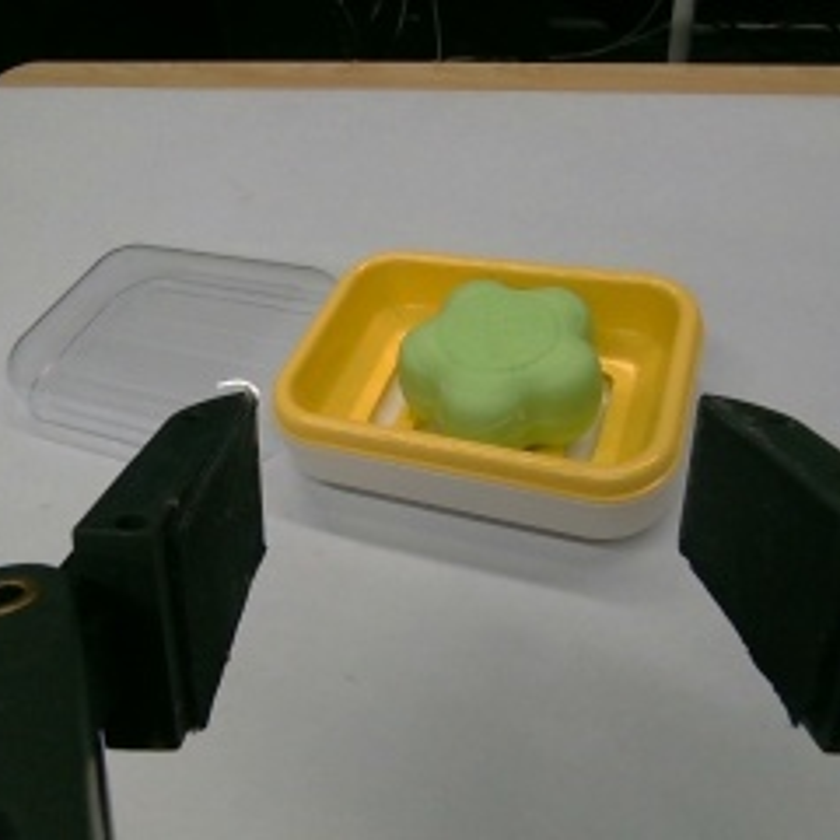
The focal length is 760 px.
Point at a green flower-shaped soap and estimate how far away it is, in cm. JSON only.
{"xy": [498, 365], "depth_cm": 22.7}
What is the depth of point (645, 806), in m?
0.184
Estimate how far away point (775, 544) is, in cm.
8.2
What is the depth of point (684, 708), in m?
0.198
